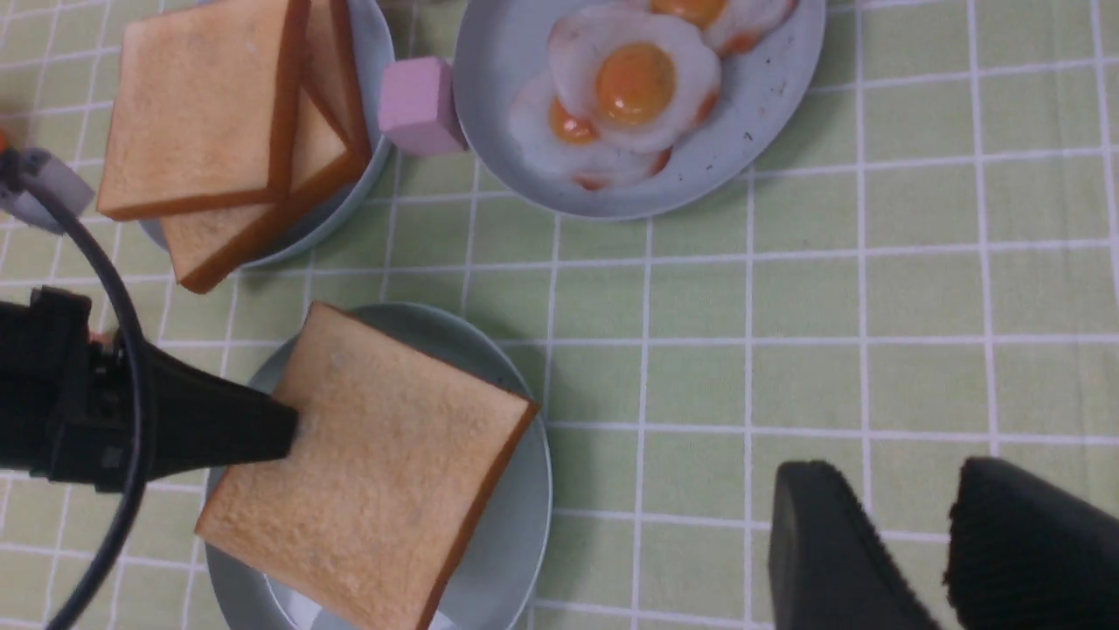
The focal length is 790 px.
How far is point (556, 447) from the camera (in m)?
0.375
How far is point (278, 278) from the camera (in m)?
0.449
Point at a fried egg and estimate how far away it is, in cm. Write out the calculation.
Position in the image: (635, 68)
Endpoints: (548, 60), (717, 98)
Apparent span = sqrt((717 - 548)**2 + (98 - 60)**2) = 173 px
Real span ~ 8.6 cm
Distance from the camera = focal length * real span / apparent span = 790 * 8.6 / 173 = 39.3 cm
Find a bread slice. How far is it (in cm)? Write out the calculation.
Position in the image: (347, 519)
Endpoints: (302, 593), (423, 354)
Apparent span = sqrt((423 - 302)**2 + (593 - 354)**2) = 268 px
Real span ~ 11.8 cm
Distance from the camera = focal length * real span / apparent span = 790 * 11.8 / 268 = 34.8 cm
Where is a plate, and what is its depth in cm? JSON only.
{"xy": [752, 73], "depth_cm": 38.3}
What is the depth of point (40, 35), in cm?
56.2
